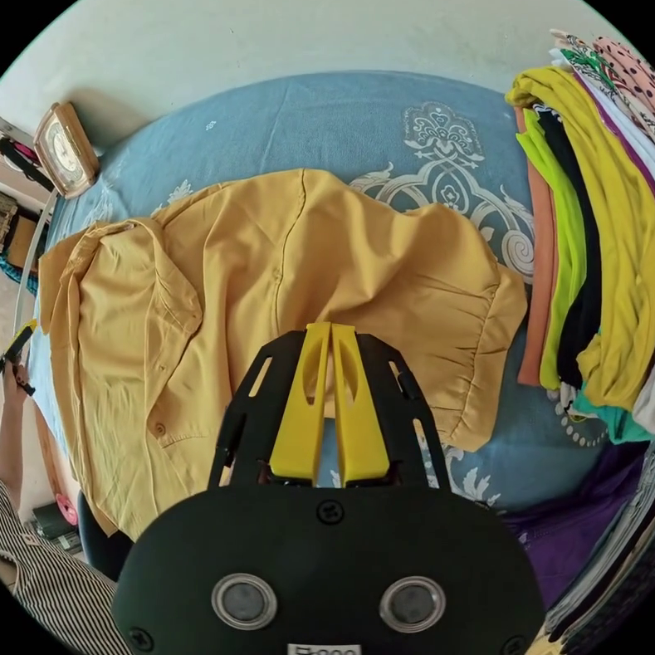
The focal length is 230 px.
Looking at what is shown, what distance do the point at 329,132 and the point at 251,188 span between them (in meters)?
0.15

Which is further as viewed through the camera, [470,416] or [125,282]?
[125,282]

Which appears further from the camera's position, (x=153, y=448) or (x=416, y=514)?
(x=153, y=448)

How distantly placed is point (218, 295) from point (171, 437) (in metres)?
0.22

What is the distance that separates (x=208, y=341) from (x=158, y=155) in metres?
0.52

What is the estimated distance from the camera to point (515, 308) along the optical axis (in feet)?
0.64

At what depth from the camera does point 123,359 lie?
0.32 m

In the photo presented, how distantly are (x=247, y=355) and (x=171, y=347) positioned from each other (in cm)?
12.6

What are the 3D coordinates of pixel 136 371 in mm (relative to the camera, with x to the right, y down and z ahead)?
(-315, 70, 304)

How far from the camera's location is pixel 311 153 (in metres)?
0.28

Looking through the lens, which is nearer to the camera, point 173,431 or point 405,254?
point 405,254

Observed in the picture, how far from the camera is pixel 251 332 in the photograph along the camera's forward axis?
23.8cm

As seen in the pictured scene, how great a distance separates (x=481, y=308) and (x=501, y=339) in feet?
0.13

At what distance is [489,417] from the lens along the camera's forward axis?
0.644 ft

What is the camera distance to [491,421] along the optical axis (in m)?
0.20

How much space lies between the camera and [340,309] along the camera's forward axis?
0.23m

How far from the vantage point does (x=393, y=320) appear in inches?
9.00

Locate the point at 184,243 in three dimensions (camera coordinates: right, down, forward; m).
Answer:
(-0.212, -0.125, 0.297)

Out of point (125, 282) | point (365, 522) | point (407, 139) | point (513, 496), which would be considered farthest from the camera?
point (125, 282)

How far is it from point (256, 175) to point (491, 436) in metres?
0.46

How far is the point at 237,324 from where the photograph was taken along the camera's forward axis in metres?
0.25

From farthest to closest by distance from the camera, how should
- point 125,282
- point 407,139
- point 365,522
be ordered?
point 125,282
point 407,139
point 365,522

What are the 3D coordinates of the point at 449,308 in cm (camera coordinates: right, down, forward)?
(12.4, -2.0, 21.8)
